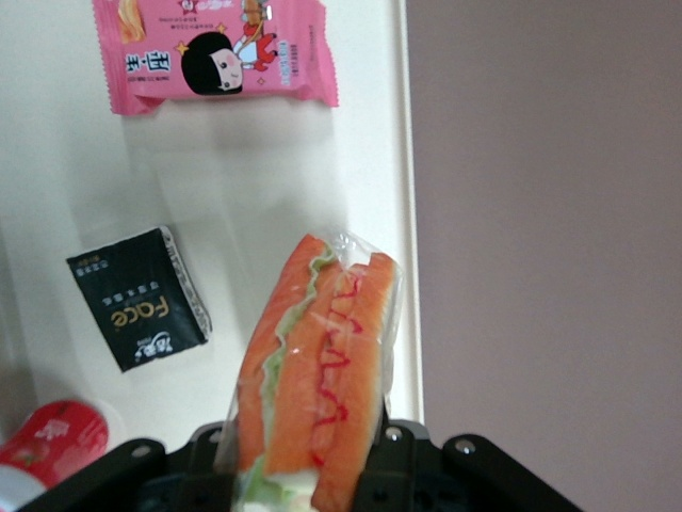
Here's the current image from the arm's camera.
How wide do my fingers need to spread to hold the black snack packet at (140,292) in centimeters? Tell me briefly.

I'd put it at 5.4 centimeters.

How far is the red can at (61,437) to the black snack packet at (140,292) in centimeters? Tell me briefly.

Straight line: 9.5 centimeters.

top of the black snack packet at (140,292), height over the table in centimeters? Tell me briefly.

It reaches 2.8 centimeters.

